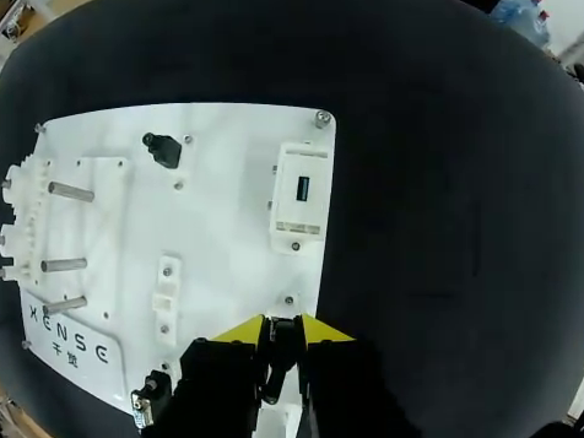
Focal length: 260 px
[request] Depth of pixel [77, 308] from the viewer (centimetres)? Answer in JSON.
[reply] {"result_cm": 14.6}
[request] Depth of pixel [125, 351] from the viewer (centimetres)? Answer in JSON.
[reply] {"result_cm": 14.5}
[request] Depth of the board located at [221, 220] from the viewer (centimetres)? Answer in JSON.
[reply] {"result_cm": 15.0}
